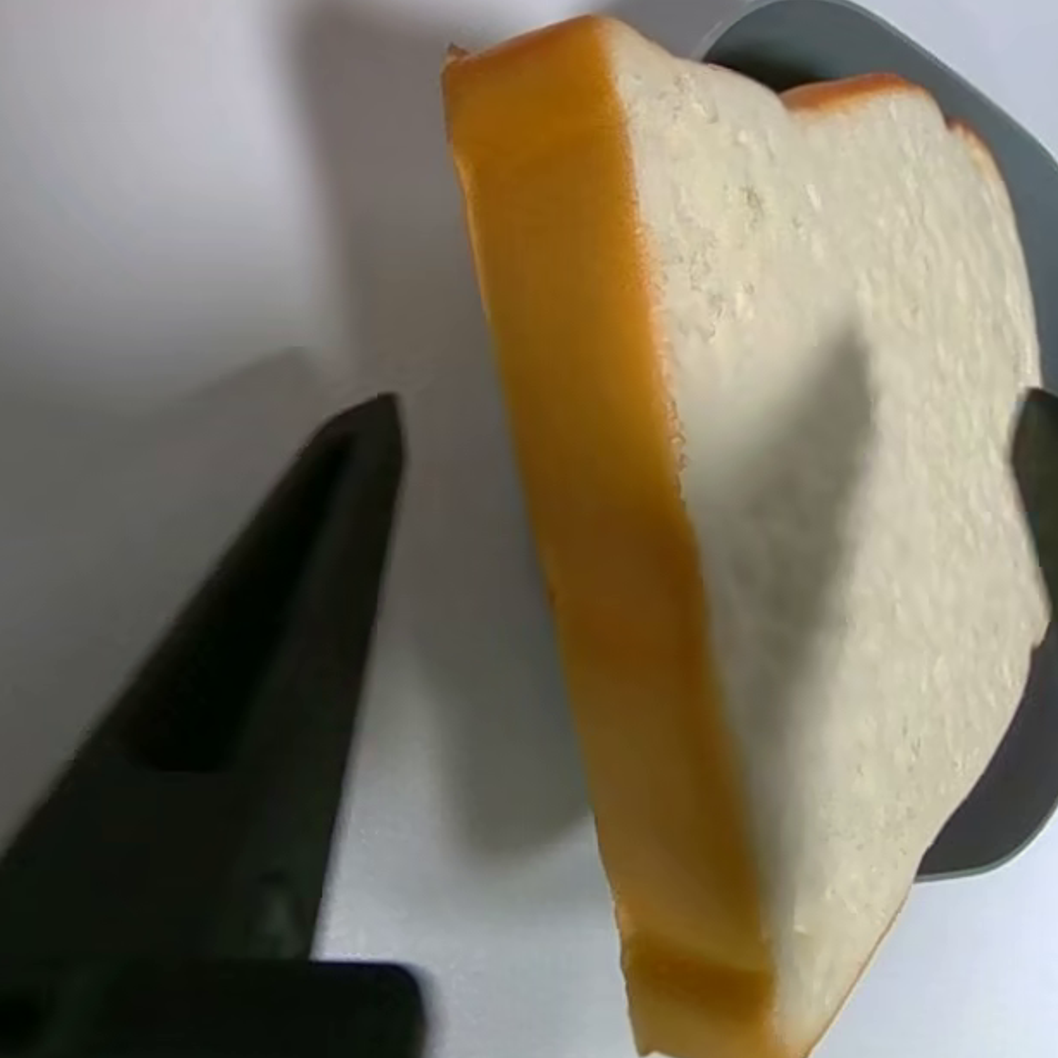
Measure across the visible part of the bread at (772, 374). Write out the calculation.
Real size ≈ 10.3 cm
Edges: (709, 67), (887, 930)
Apparent size = √((887 − 709)² + (930 − 67)²) = 881 px
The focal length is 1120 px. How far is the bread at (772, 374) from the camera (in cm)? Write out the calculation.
Distance = focal length × real size ÷ apparent size = 1120 × 10.3 ÷ 881 = 13.1 cm
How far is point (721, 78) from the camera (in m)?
0.119
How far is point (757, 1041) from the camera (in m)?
0.118
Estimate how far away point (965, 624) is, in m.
0.165
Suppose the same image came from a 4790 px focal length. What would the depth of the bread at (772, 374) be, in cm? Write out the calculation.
Distance = focal length × real size ÷ apparent size = 4790 × 10.3 ÷ 881 = 56.0 cm
